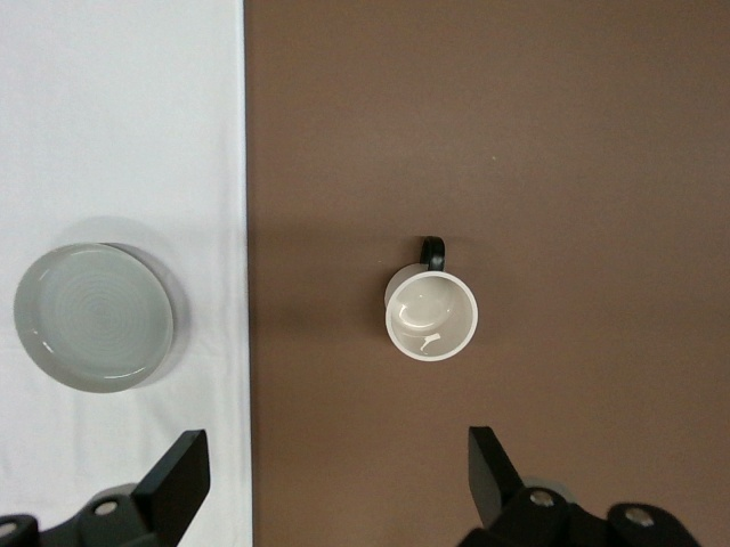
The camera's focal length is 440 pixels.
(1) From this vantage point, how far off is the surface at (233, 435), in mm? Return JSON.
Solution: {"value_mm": 566}
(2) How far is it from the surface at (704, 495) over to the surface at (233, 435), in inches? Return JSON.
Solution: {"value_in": 24.6}
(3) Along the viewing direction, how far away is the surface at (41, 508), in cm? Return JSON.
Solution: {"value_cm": 58.3}
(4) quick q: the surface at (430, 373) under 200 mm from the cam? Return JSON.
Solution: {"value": false}
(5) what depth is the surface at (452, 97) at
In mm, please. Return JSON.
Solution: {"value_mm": 501}
